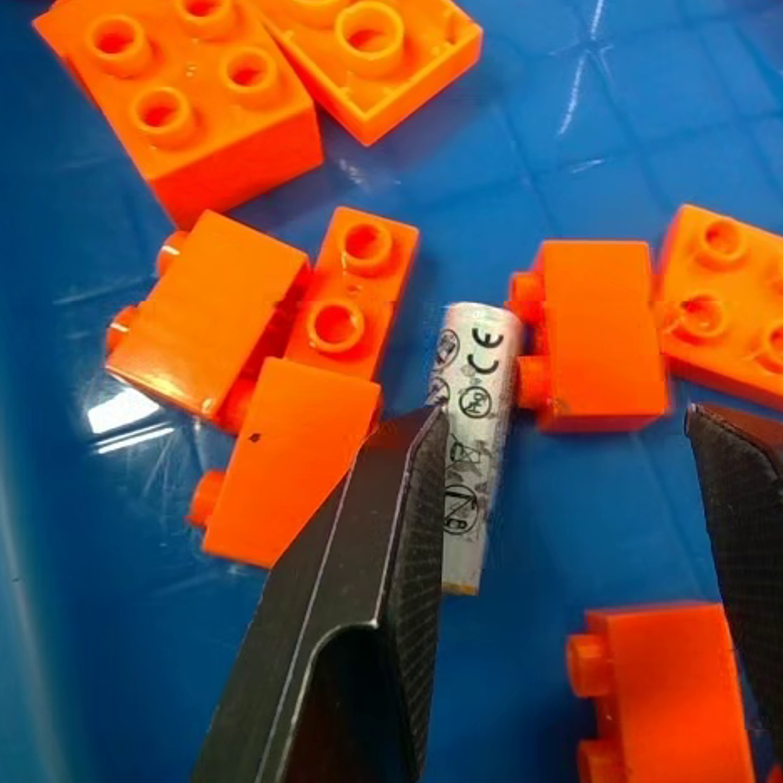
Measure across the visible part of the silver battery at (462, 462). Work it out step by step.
Actual span: about 4.8 cm
Edges: (444, 592), (484, 305)
Span in pixels = sqrt((484 - 444)^2 + (592 - 305)^2) = 290 px
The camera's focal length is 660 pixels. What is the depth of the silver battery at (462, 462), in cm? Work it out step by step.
Depth = focal length * actual span / span in pixels = 660 * 4.8 / 290 = 10.9 cm
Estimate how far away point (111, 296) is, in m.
0.116
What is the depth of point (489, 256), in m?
0.130
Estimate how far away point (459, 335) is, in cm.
11.5
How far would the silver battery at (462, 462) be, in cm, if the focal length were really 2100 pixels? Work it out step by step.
Depth = focal length * actual span / span in pixels = 2100 * 4.8 / 290 = 34.8 cm
